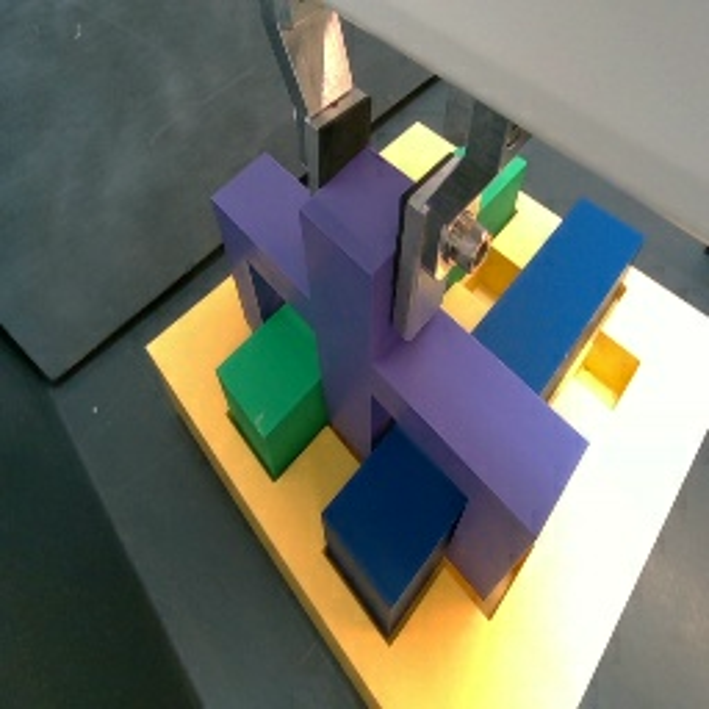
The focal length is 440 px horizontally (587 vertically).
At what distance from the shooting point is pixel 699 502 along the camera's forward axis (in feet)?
0.796

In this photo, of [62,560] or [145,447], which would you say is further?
[145,447]

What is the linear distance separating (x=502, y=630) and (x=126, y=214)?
0.998 feet

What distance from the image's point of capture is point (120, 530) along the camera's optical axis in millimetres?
248

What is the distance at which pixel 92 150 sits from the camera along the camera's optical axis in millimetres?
298

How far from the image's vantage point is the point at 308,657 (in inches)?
8.42

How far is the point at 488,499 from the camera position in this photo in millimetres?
131

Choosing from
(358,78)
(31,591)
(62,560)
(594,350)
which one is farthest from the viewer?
(358,78)

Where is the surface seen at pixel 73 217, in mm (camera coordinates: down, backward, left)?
(-72, -293, 186)

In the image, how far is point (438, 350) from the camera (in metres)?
0.147

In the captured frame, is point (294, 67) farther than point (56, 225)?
No

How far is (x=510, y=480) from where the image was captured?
12.7cm

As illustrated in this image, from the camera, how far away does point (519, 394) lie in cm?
13.8

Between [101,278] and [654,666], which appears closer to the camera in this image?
[654,666]

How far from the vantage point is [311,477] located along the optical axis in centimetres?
20.2

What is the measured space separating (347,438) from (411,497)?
49 millimetres

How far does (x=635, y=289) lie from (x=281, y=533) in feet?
0.722

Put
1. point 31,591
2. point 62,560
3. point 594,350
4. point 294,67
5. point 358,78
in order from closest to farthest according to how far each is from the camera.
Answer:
point 294,67
point 31,591
point 62,560
point 594,350
point 358,78

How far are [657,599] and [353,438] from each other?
0.171 m

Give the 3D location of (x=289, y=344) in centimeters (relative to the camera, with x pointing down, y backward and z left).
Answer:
(-0.4, -20.3, 2.7)

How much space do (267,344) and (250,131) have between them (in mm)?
206

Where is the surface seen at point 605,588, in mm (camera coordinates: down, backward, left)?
(71, -175, -105)

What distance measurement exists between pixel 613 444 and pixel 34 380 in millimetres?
344
